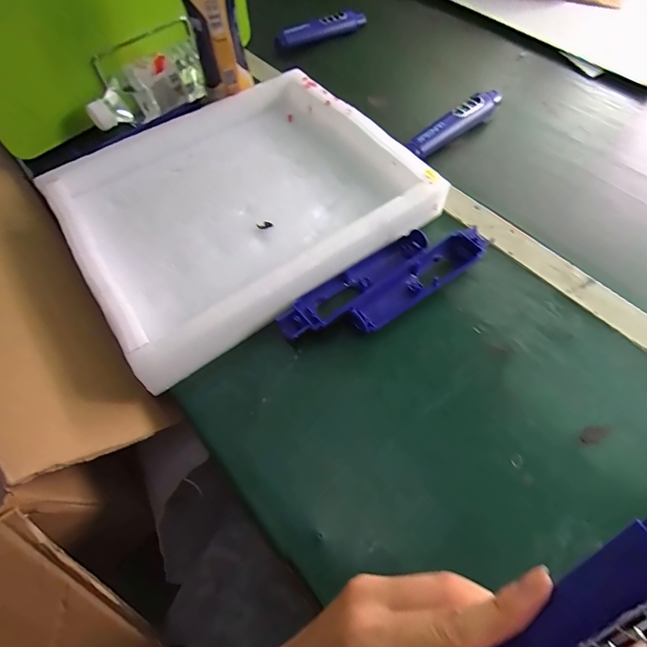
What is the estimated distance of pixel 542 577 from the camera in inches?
6.39

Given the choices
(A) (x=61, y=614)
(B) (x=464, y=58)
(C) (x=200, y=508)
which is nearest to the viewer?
(A) (x=61, y=614)

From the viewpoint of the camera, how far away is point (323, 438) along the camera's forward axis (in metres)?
0.298

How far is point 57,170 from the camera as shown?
1.388 ft

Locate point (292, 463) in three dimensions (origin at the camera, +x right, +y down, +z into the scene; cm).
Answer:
(-2.4, 10.7, 28.6)

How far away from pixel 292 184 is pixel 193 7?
0.199 metres

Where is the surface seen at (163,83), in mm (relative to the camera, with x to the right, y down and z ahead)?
(-206, -308, 479)

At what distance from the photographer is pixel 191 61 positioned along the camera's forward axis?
53.1 centimetres

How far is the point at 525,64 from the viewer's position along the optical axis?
0.596 m

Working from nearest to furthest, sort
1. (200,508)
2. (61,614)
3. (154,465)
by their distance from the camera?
(61,614) < (154,465) < (200,508)

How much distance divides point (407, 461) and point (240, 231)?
0.281m

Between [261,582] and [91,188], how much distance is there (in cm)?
48.5

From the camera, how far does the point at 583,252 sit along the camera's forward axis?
0.470 meters

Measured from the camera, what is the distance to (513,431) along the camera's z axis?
1.017 feet

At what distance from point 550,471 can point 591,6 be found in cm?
83.4

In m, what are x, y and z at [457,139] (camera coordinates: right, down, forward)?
(0.179, -0.245, 0.496)

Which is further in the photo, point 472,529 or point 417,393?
point 417,393

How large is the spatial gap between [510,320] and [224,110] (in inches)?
16.82

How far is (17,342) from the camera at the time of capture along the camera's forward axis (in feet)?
2.105

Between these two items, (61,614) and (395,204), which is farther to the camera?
(395,204)

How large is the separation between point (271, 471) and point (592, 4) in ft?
3.073

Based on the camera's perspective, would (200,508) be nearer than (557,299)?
No

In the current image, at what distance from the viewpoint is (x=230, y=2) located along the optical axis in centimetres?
40.7
